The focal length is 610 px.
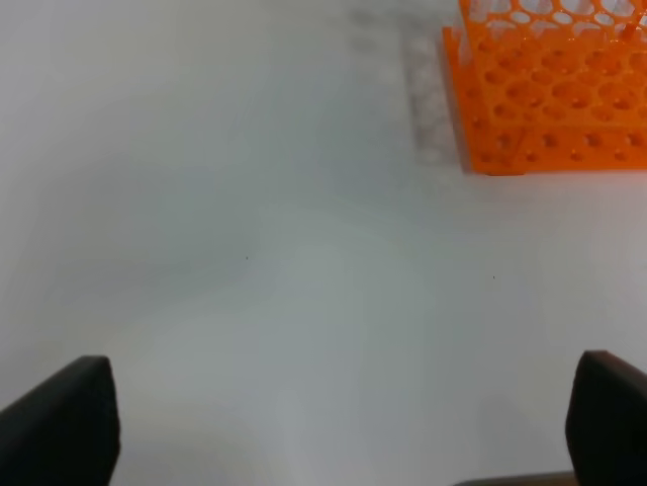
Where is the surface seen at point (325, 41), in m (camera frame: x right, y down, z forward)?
(-0.003, -0.171, 0.516)

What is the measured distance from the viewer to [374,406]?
1.129ft

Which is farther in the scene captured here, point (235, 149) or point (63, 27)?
point (63, 27)

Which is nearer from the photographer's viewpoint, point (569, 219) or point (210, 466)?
point (210, 466)

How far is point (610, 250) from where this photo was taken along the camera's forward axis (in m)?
0.423

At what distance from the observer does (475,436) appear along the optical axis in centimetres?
34.0

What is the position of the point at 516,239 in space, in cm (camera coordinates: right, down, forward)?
(12.8, -0.4, 42.0)

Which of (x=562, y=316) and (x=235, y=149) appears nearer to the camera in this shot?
(x=562, y=316)

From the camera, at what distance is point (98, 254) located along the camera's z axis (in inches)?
15.00

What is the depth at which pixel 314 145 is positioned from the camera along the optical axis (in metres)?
0.450

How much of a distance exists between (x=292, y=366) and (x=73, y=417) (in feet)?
0.857

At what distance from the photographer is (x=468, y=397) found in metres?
0.353

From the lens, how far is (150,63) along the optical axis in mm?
481

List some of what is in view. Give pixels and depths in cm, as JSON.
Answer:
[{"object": "rack", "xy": [552, 91], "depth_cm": 43.5}]

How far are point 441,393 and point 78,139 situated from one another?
0.297m

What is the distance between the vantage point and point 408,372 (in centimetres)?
35.8

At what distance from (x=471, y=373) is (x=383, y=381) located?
0.175 feet
